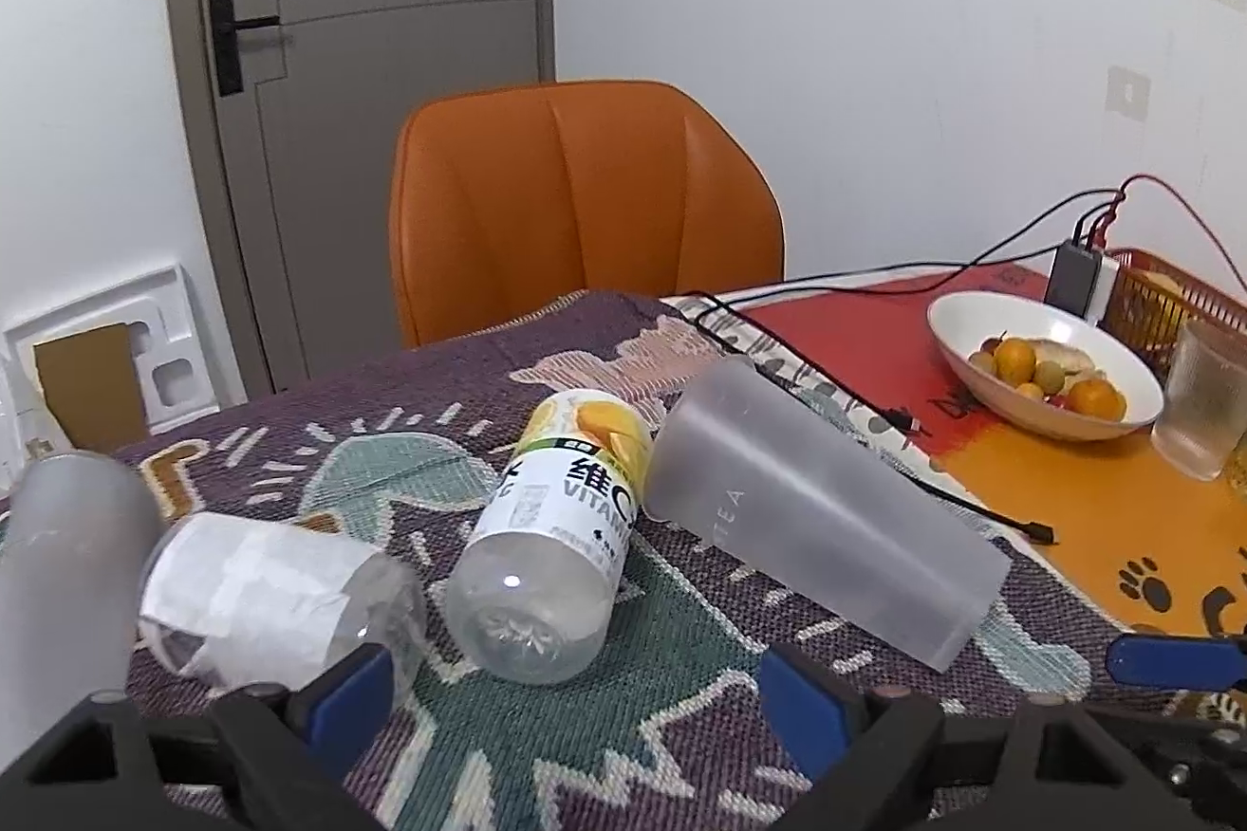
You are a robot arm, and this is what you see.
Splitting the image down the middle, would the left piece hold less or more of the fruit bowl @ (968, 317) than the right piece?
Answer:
Less.
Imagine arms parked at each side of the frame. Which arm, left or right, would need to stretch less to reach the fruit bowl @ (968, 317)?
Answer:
Right.
